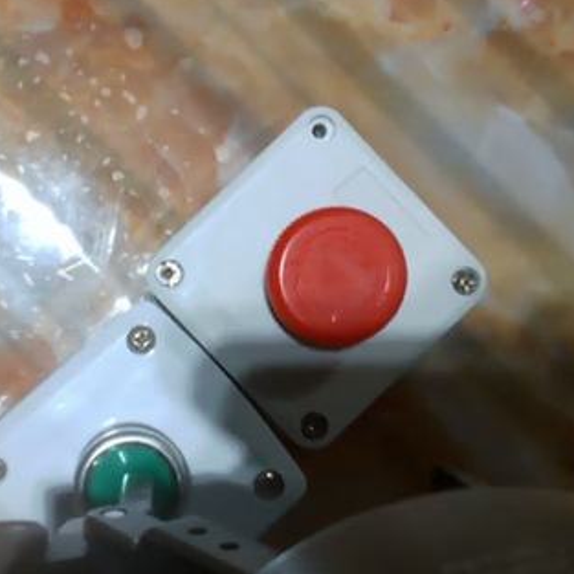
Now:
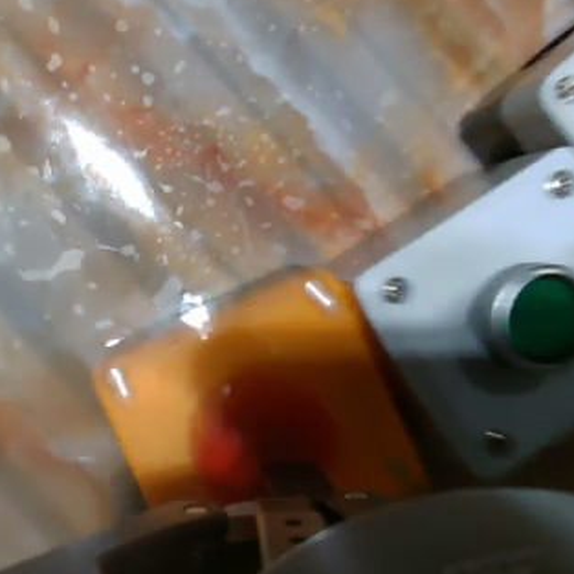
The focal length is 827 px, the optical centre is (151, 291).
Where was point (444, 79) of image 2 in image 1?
[124, 231]
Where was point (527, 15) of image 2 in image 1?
[201, 164]
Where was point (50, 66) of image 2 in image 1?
out of view
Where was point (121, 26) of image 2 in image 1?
out of view
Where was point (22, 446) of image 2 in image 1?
out of view
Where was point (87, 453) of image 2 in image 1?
out of view
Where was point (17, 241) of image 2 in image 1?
out of view
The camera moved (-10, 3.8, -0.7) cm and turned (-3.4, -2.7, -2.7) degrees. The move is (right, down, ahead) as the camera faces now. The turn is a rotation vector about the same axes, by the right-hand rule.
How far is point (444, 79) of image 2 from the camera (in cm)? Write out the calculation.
Same point in image 1: (124, 231)
Lens distortion: small
Corrected for the turn = (124, 231) rotated by (3.4, 2.7, 2.7) degrees = (167, 181)
Disparity in x = 167 − 444 = -277 px
Pixels from centre = 167 − 151 = 16 px
Depth = (focal length × move right − pixels from centre × move ahead) / disparity = (827 × (-10) − 16 × (-0.7)) / (-277) = (-8270 − (-11.2)) / (-277) = -8258.8 / (-277) = 29.8 cm
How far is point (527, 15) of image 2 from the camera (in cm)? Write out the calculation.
Same point in image 1: (201, 164)
Lens distortion: small
Corrected for the turn = (201, 164) rotated by (3.4, 2.7, 2.7) degrees = (248, 116)
Disparity in x = 248 − 527 = -279 px
Pixels from centre = 248 − 151 = 97 px
Depth = (focal length × move right − pixels from centre × move ahead) / disparity = (827 × (-10) − 97 × (-0.7)) / (-279) = (-8270 − (-67.9)) / (-279) = -8202.1 / (-279) = 29.4 cm
